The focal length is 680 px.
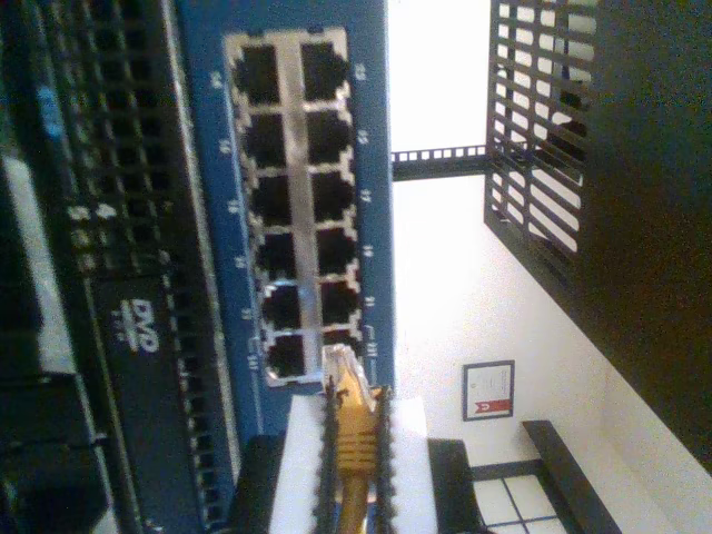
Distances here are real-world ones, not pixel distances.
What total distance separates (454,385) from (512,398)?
44.8cm

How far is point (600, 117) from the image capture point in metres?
0.38

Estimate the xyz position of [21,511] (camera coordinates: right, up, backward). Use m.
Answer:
(-0.083, -0.060, -0.166)

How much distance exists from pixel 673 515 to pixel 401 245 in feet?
6.88

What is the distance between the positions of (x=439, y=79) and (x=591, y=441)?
286.5 centimetres

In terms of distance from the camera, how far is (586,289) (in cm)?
41.9

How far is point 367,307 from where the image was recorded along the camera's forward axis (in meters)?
0.17

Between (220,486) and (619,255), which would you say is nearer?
(220,486)

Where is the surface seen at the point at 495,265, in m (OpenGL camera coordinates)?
(0.756, -0.005, -3.902)

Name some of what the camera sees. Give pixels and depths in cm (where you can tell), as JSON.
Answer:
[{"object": "cable", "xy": [354, 439]}, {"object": "blue switch", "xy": [213, 167], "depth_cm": 15.1}]

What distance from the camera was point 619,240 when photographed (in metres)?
0.37

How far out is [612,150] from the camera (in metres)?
0.37

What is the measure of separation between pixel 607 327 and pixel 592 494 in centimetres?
399.9

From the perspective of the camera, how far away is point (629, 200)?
1.168 ft

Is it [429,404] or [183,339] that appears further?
[429,404]

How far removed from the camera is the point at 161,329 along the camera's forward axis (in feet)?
0.51

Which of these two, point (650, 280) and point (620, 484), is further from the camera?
point (620, 484)

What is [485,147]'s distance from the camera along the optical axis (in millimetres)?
609
